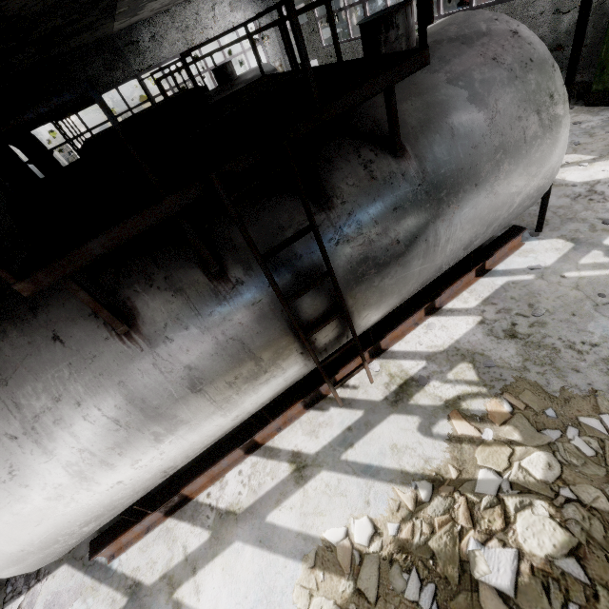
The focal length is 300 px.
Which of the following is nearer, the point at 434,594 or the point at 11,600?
the point at 434,594

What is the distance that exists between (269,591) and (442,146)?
5.75m

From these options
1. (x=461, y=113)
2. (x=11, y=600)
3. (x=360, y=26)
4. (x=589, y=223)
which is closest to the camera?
(x=461, y=113)

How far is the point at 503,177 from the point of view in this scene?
4.09 m

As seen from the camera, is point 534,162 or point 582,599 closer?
point 582,599

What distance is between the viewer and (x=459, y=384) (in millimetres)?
4566

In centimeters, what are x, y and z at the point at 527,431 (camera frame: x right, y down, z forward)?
(283, 161, 387)

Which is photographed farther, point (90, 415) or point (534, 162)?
point (534, 162)

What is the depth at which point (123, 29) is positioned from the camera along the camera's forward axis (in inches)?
641

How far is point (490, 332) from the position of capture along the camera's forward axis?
496 cm

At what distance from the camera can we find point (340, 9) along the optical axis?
14.4m

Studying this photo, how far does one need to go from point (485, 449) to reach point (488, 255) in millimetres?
3420

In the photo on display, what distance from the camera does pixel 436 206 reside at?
149 inches

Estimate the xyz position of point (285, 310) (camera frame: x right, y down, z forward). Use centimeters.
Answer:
(-20, 7, 321)

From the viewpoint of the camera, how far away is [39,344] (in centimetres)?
288

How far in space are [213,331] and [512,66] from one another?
495 cm

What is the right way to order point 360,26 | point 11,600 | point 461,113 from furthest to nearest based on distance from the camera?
1. point 11,600
2. point 360,26
3. point 461,113

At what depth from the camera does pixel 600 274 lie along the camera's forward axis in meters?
5.00

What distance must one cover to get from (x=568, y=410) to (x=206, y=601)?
5155 mm

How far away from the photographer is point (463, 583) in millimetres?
2783

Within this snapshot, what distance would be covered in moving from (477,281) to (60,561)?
8463 mm

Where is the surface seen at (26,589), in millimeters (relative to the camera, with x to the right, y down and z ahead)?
(-4267, 4369, 4668)

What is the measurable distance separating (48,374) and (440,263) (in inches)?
190
